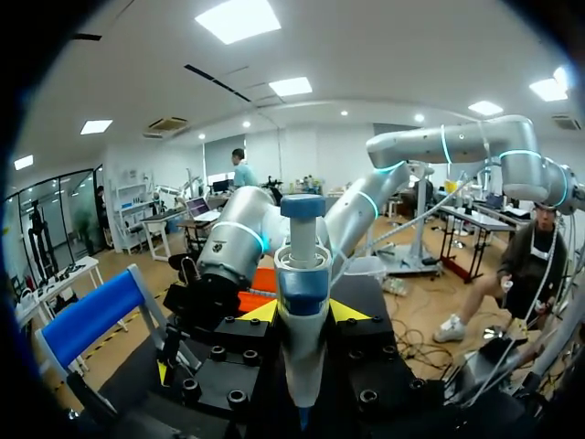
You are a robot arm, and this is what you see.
In three-dimensional space, how far apart are pixel 466,219 and the pipette seen at 302,275? -> Close to 2.30 m.
Distance of pixel 449,338 relative to pixel 296,77? -> Best guess: 3.50 m.
How far back from the lens is the pipette seen at 302,275? -> It's roughly 0.09 m from the lens.
